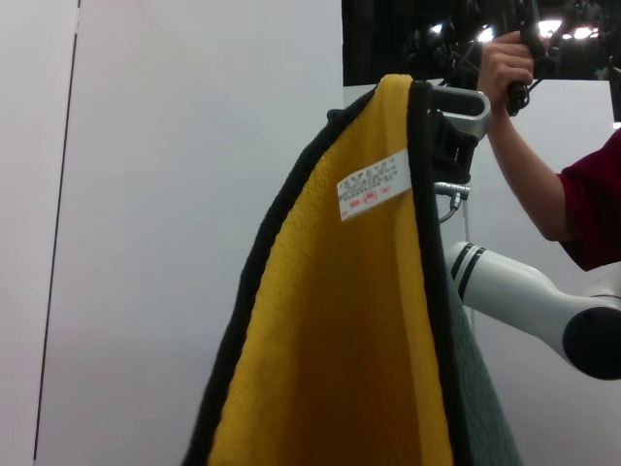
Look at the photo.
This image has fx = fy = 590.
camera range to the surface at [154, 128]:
0.86 metres.
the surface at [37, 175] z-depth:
0.78 metres.
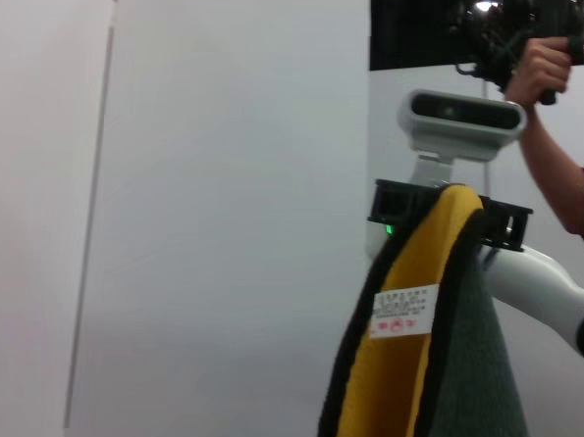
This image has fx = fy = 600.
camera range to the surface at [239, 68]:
0.92 metres.
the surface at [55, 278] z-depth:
0.78 metres.
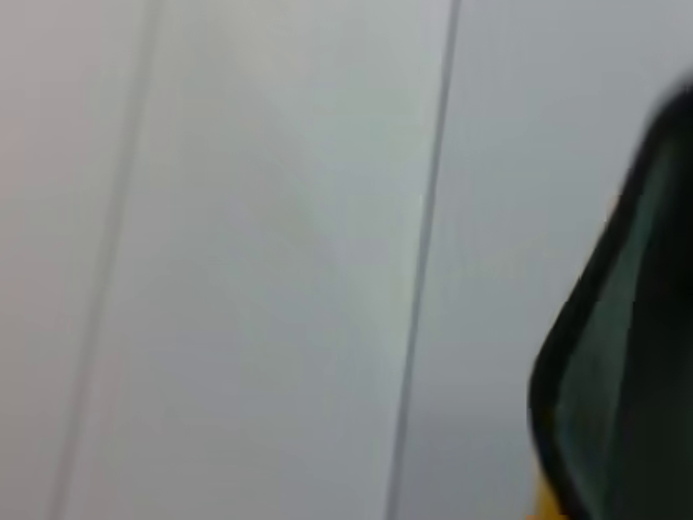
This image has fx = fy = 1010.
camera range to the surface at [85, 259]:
0.56 metres.
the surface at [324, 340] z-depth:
0.80 metres.
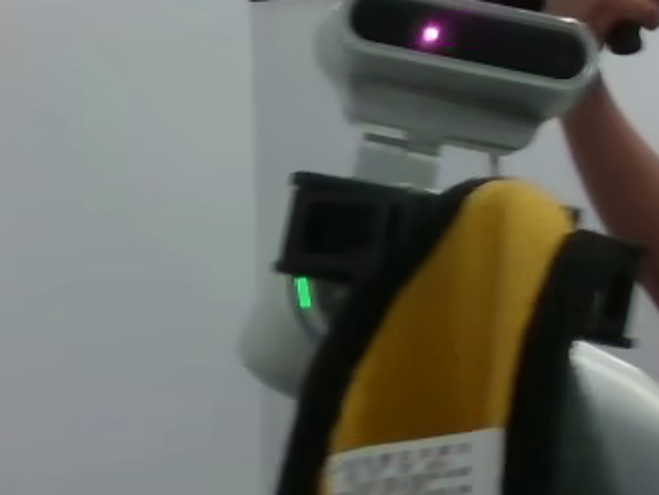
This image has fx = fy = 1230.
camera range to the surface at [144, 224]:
0.84 metres.
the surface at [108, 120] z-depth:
0.85 metres.
